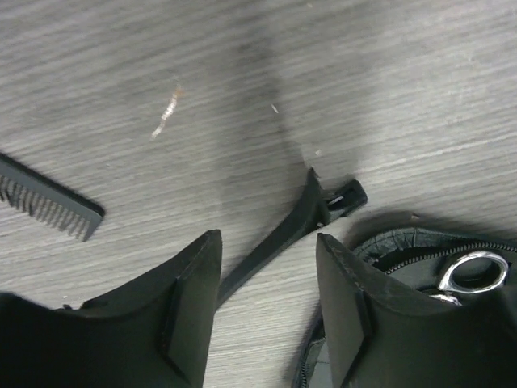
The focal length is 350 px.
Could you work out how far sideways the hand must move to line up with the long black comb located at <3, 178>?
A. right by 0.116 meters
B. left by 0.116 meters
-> B
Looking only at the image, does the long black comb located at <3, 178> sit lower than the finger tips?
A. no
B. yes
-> A
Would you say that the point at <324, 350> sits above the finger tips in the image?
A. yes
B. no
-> B
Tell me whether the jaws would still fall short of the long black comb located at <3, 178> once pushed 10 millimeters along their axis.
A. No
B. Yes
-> B
